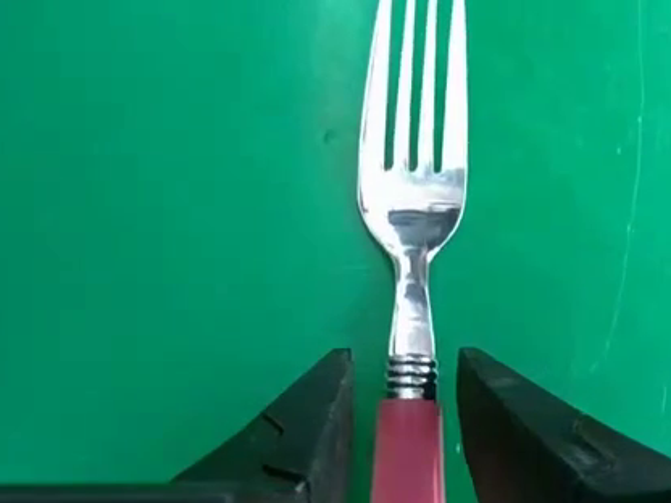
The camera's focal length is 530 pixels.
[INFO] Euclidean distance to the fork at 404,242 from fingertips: 31 millimeters
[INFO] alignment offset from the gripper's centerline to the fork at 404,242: 2 millimeters to the left, 23 millimeters up
